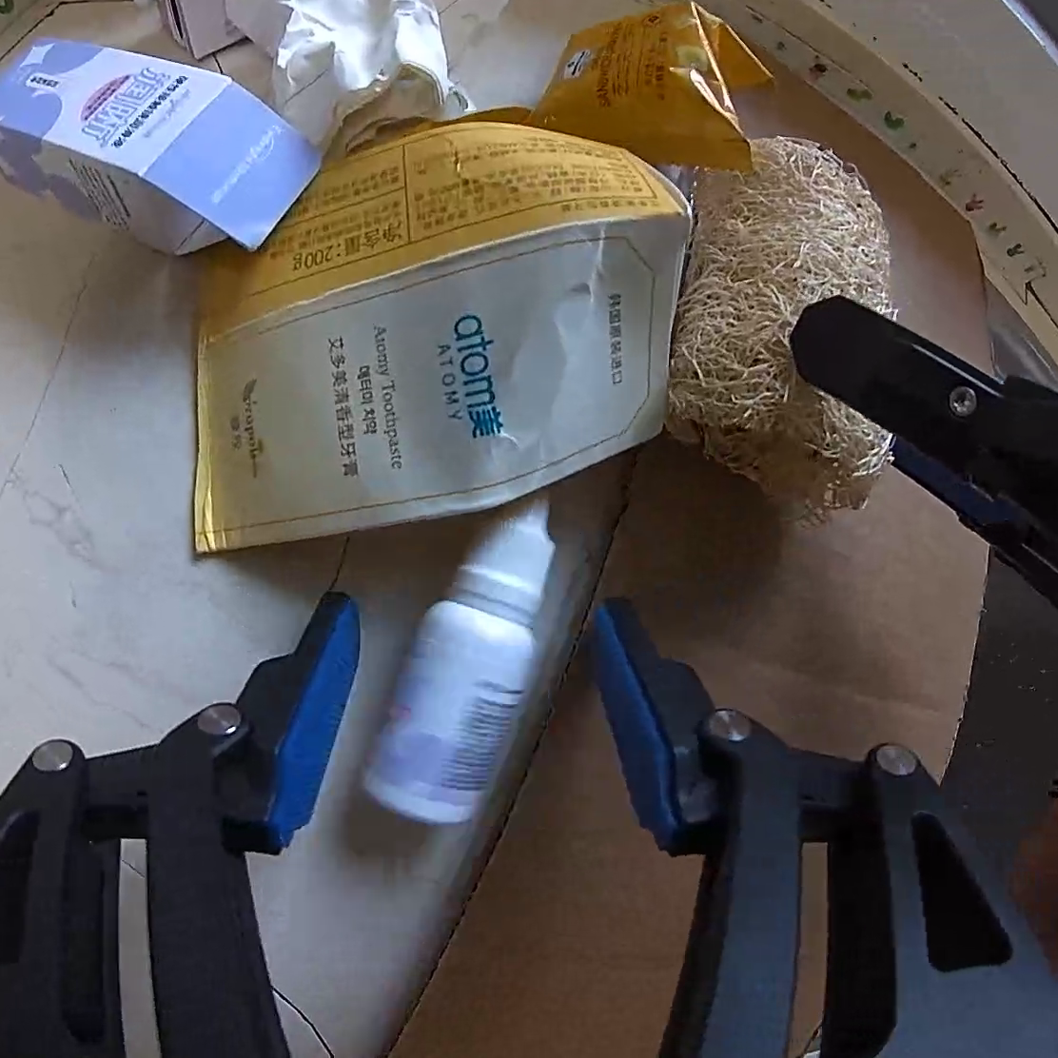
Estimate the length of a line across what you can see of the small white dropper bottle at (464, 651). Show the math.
Actual size: about 2.5 cm
Opposite edges: (417, 634), (532, 676)
Size in the image = sqrt((532 - 417)^2 + (676 - 634)^2) = 122 px
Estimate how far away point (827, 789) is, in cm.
6.5
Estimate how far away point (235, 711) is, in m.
0.078
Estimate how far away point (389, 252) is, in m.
0.114
